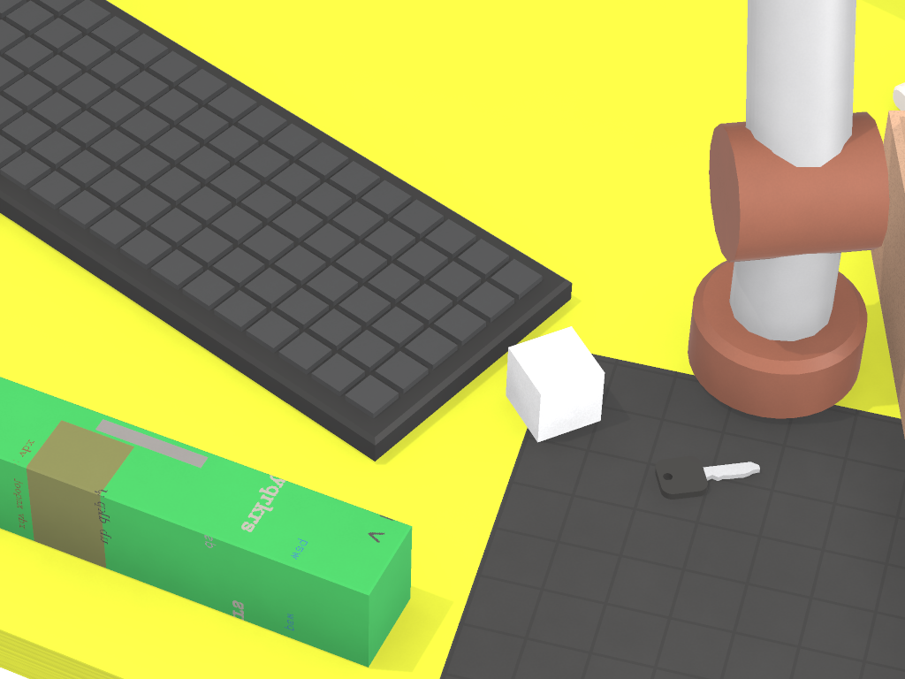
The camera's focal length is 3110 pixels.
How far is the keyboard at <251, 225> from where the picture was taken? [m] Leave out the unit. 1.38
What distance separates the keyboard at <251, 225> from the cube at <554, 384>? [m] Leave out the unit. 0.17
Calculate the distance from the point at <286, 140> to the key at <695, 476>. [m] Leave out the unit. 0.26
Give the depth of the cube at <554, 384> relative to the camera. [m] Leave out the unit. 1.29
